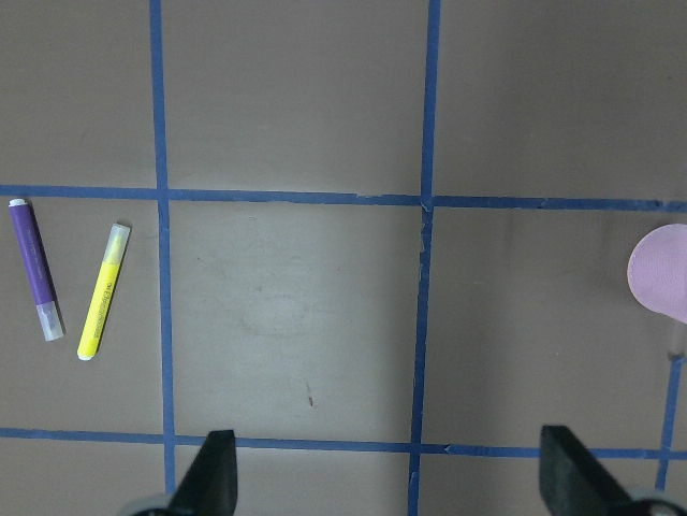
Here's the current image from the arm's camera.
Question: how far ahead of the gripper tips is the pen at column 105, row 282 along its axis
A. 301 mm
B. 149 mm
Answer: A. 301 mm

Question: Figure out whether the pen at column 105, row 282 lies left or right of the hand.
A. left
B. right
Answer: A. left

